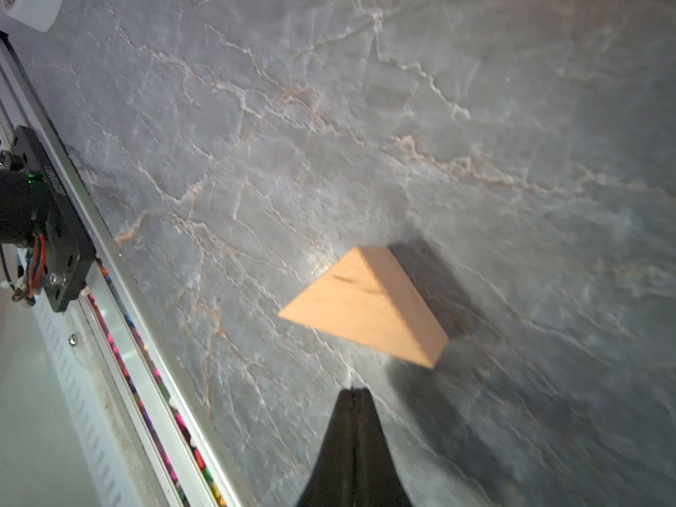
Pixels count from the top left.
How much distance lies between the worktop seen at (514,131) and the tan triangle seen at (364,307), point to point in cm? 7.5 cm
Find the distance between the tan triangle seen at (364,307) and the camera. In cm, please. 8.9 cm
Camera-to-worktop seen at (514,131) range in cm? 9.3 cm
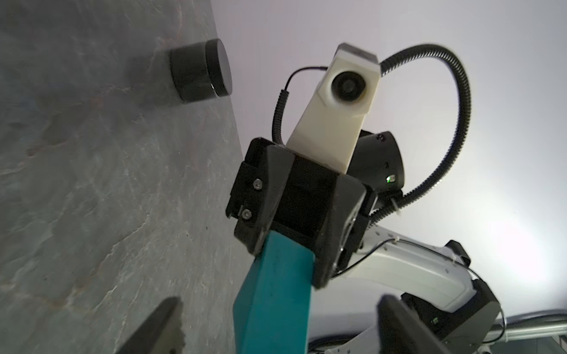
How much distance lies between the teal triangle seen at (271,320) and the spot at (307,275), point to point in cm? 2.4 cm
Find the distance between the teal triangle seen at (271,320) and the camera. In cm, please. 12.1 cm
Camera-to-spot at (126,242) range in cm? 22.1 cm
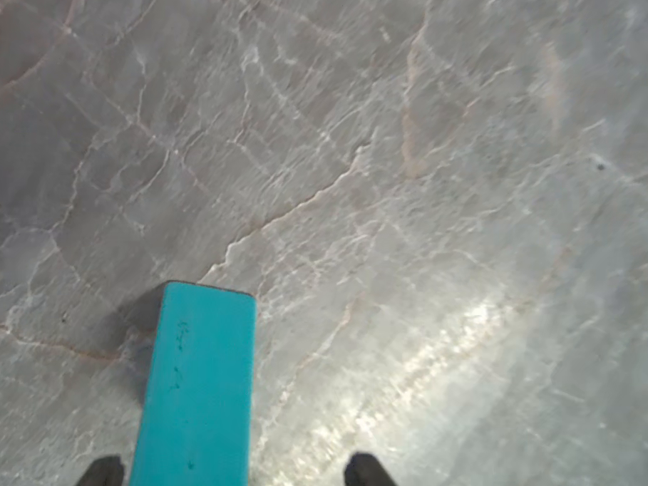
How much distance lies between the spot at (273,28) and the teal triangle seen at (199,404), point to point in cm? 10.1 cm
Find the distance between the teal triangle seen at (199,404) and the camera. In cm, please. 12.4 cm
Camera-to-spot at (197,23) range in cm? 13.2 cm
